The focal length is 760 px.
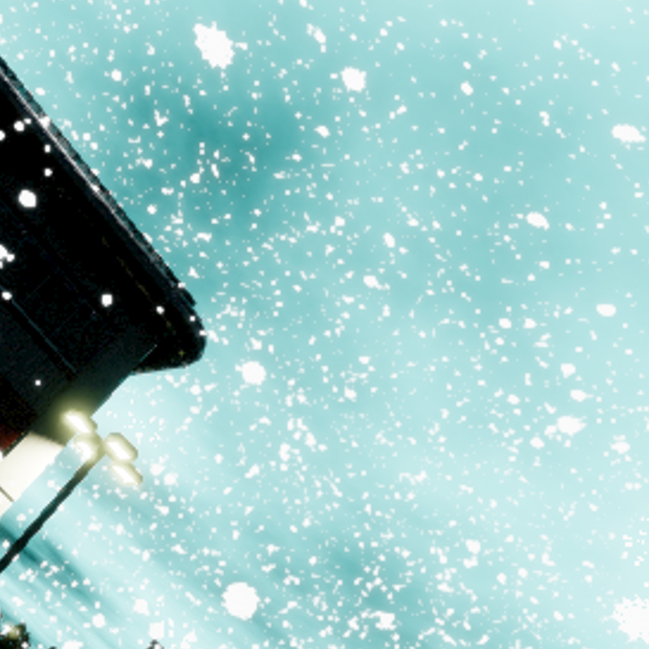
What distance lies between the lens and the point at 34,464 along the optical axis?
17490 millimetres

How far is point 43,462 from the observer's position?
58.0ft

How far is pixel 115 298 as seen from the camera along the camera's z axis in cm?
1987

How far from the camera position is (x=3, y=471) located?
16927mm

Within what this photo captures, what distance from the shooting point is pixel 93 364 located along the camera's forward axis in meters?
18.9

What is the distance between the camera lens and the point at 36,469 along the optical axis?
1752cm

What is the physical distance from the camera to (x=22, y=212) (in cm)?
1829
